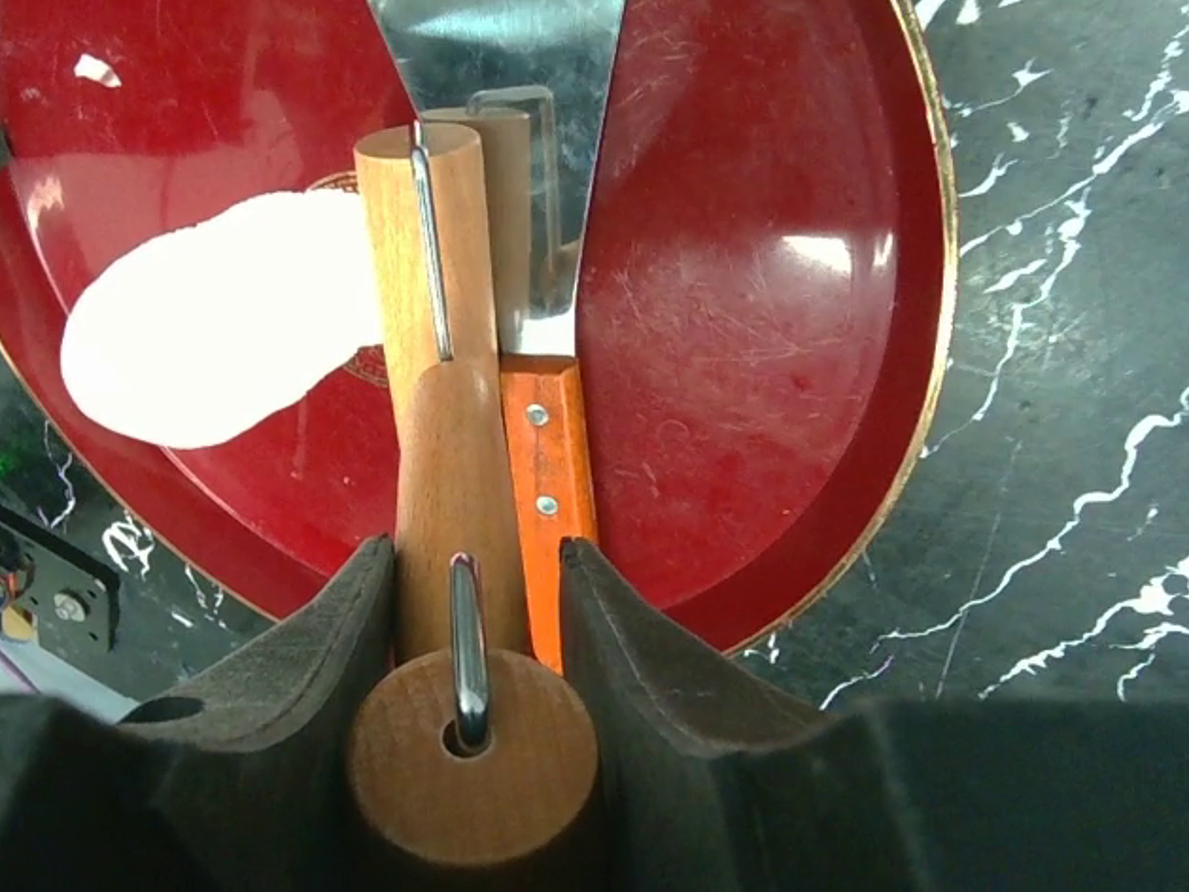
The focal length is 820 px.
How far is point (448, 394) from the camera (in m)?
0.182
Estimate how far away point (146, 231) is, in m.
0.273
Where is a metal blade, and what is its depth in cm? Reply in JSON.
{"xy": [501, 46], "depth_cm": 19.5}
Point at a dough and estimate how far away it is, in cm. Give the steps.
Location: (229, 310)
Edges: (187, 229), (264, 416)
Apparent size = √((264 − 187)² + (416 − 229)²) = 202 px
True size ≈ 6.7 cm
Distance from the camera = focal length × true size ÷ apparent size = 820 × 6.7 ÷ 202 = 27.2 cm
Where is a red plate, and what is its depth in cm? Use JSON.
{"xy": [768, 267], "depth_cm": 20.2}
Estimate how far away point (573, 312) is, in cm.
22.6
